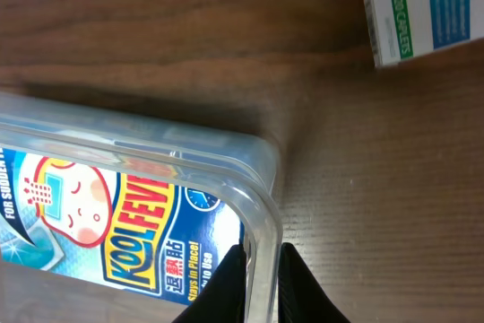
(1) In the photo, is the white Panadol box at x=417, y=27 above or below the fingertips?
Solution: above
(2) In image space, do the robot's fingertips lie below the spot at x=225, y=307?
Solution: no
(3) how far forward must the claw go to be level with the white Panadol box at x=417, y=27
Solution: 62 mm
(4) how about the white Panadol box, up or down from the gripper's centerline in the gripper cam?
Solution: up
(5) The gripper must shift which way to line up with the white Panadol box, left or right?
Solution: right
